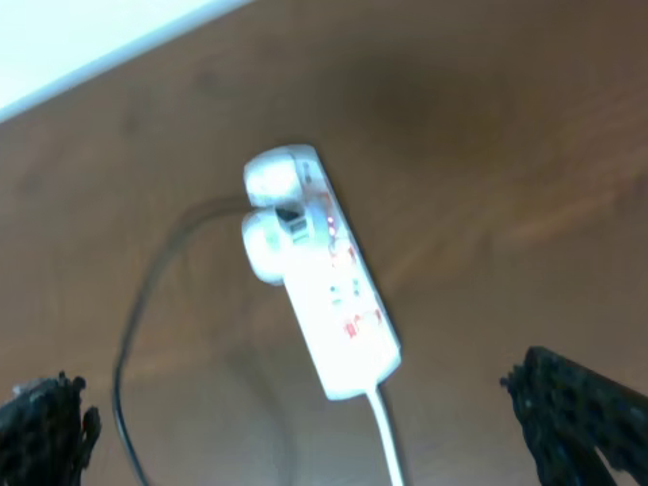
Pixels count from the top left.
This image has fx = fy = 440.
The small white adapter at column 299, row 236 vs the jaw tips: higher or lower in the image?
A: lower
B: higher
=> B
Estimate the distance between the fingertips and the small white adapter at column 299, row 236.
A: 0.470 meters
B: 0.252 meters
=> B
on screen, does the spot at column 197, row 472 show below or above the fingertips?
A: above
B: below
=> B
